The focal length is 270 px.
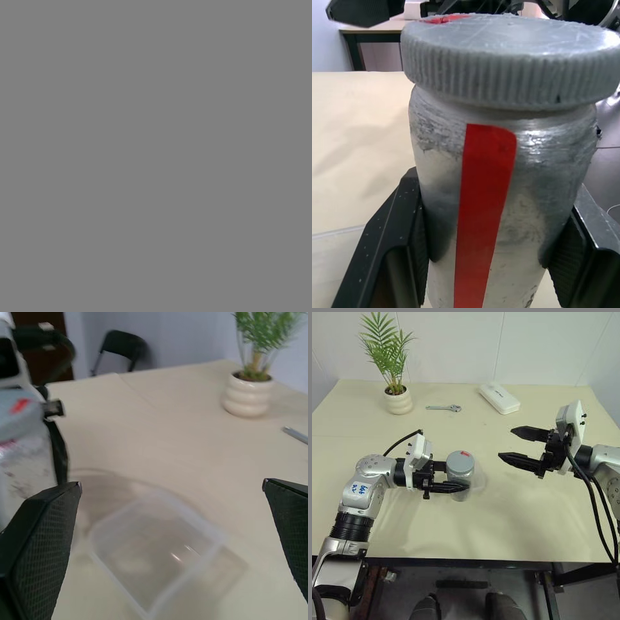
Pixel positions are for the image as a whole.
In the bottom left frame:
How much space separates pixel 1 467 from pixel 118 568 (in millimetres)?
172

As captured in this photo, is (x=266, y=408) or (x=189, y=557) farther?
(x=266, y=408)

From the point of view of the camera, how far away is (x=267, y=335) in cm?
47.9

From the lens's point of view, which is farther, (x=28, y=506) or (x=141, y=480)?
(x=141, y=480)

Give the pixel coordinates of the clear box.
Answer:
(155, 551)

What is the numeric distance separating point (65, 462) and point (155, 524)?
0.484 feet

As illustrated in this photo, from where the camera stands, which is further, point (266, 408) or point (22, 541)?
point (266, 408)

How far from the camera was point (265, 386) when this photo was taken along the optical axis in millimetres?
522

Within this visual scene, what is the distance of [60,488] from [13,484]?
76mm

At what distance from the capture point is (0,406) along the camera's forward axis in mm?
140

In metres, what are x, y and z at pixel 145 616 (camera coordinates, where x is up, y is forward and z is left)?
(-0.130, 0.230, 0.007)

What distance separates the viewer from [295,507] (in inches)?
3.22

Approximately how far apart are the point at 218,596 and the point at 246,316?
0.470 m

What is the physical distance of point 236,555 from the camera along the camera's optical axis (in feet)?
0.945

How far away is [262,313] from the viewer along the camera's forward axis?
0.462 meters

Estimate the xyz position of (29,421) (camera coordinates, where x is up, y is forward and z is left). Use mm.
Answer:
(24, 141, 66)

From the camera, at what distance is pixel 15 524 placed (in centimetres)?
6.6

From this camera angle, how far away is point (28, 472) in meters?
0.151
